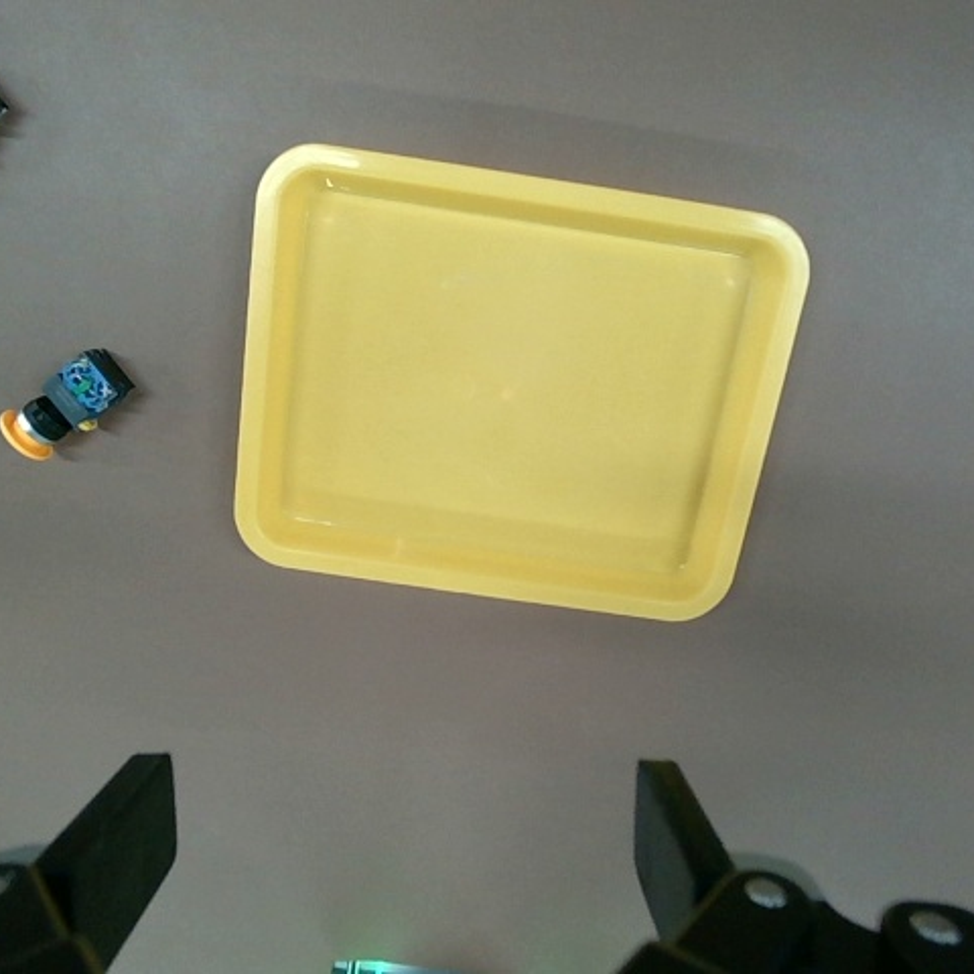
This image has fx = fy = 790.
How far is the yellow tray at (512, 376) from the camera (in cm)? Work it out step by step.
Real span ≈ 33.4 cm
Opposite edges: (245, 346), (769, 425)
Span in pixels = √((769 − 245)² + (425 − 346)²) = 530 px
Distance = focal length × real span / span in pixels = 790 × 33.4 / 530 = 49.8 cm
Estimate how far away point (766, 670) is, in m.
0.57
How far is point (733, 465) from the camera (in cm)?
51.4
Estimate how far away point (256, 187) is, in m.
0.48
